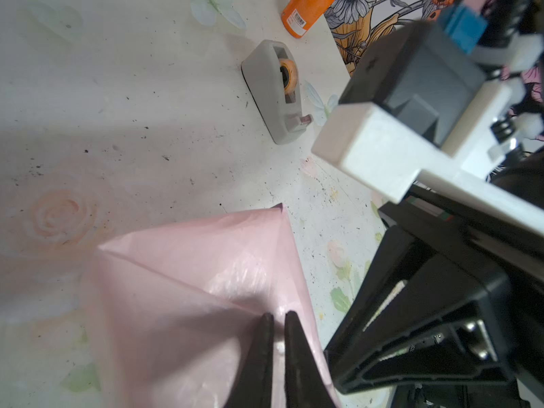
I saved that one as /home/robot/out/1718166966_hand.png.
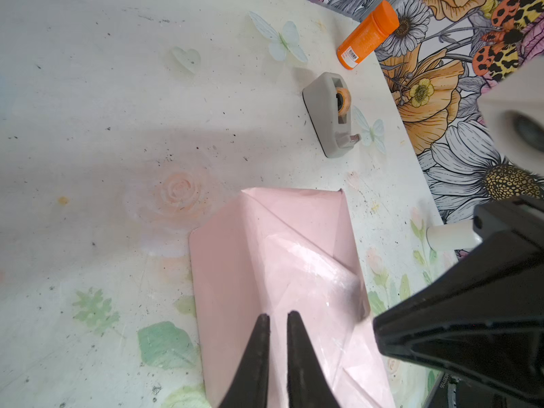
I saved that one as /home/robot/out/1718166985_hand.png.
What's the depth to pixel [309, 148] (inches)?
13.9 inches.
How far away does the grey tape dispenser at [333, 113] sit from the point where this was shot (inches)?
13.6 inches.
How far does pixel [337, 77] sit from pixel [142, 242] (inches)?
13.6 inches.
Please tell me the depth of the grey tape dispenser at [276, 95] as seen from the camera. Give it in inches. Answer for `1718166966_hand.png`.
11.5 inches.
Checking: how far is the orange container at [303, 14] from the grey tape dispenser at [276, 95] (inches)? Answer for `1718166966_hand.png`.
7.9 inches.
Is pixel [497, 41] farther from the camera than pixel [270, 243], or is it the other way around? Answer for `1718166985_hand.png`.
Pixel [497, 41].
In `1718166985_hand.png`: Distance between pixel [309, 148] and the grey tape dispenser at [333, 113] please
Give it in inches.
2.4 inches.
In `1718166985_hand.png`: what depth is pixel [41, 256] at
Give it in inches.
6.8 inches.
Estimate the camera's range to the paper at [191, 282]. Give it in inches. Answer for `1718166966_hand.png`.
3.4 inches.
